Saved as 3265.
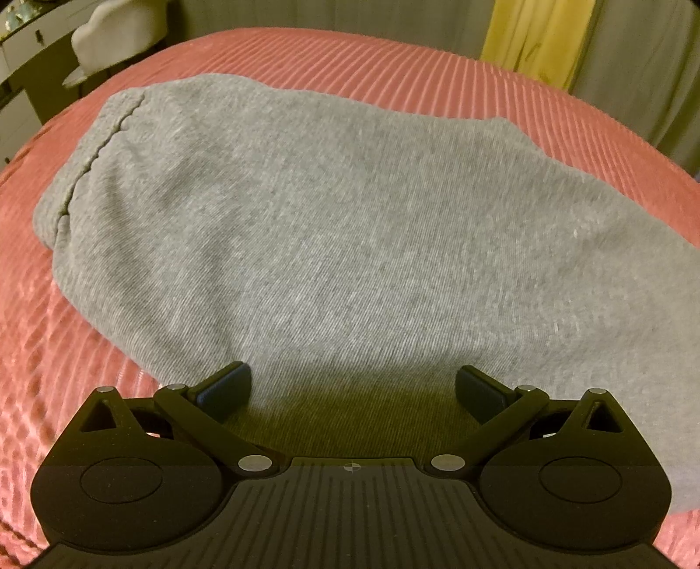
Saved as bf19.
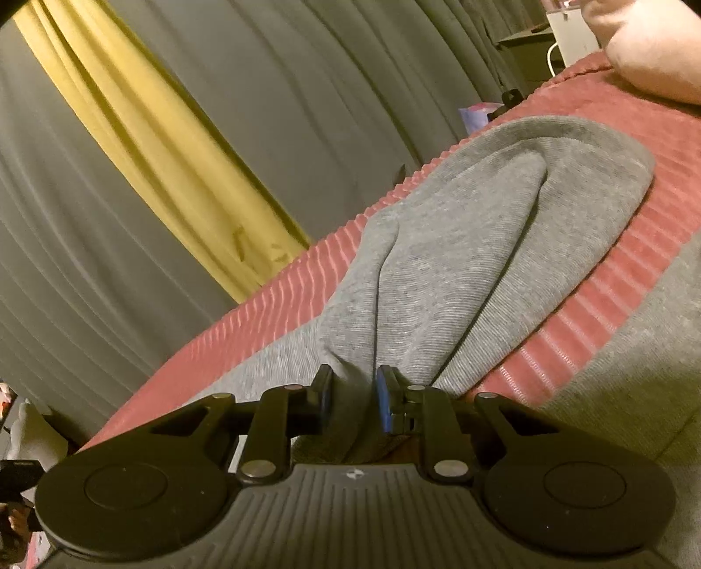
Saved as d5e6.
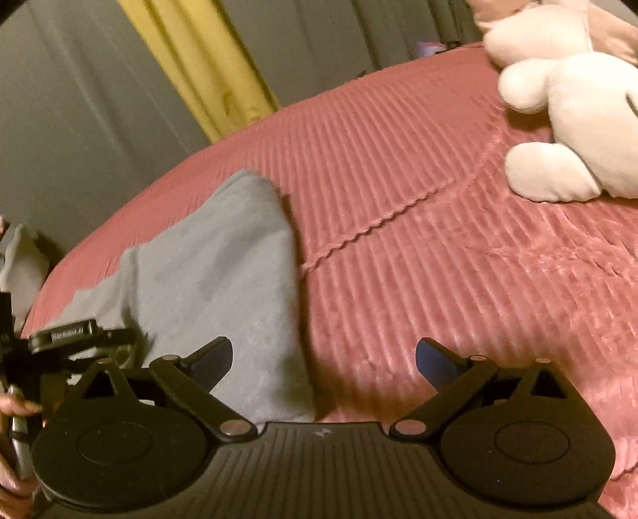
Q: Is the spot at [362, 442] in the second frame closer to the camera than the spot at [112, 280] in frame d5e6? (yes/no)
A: Yes.
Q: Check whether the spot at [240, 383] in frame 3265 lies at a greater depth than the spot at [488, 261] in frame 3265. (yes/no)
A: No.
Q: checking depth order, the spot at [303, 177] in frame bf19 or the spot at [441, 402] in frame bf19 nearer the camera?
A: spot at [441, 402] in frame bf19
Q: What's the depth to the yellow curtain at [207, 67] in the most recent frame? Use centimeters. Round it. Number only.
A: 81
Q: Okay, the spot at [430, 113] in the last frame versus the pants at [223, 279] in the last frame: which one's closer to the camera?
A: pants at [223, 279] in the last frame
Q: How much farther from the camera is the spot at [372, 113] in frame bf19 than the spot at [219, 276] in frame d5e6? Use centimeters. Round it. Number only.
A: 55
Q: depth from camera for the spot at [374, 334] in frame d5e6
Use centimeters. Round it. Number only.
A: 23
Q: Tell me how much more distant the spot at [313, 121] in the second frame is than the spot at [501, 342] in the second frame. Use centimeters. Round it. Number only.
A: 67
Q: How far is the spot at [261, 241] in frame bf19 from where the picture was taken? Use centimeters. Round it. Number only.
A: 93
